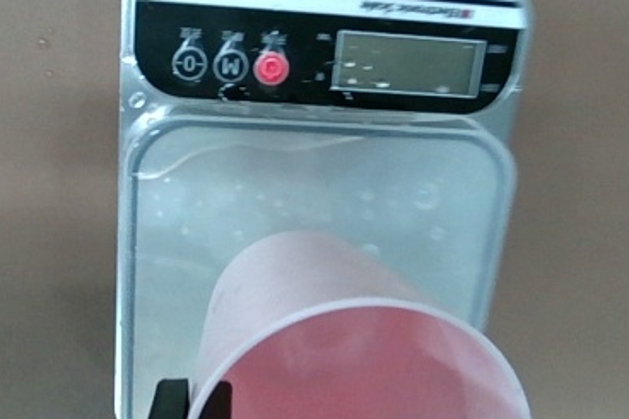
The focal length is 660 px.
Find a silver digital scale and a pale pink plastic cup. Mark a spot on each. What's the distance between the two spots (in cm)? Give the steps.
Silver digital scale: at (306, 94), depth ≈ 24.1 cm
Pale pink plastic cup: at (352, 377), depth ≈ 21.9 cm
Gap in the image plane ≈ 9.7 cm
Depth gap = 24.1 - 21.9 = 2.2 cm
Total distance = √(gap in the image plane² + depth gap²) = √(9.7² + 2.2²) = 9.9 cm
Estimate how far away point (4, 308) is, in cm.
28.1
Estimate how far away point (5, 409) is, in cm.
29.7
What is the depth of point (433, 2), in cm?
23.4
